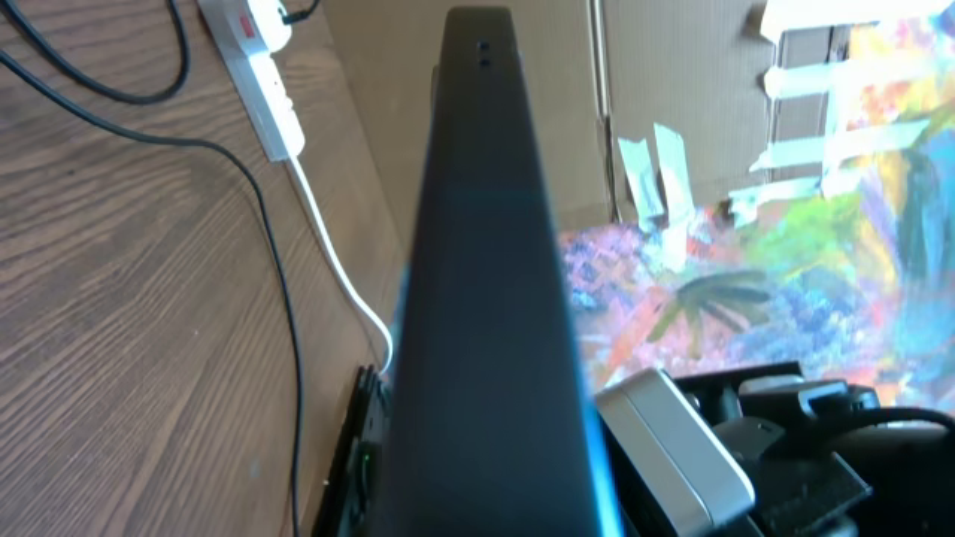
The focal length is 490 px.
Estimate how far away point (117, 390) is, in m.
0.27
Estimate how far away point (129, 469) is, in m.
0.27
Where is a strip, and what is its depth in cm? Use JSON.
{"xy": [827, 149], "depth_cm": 95.9}
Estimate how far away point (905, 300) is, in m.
1.11
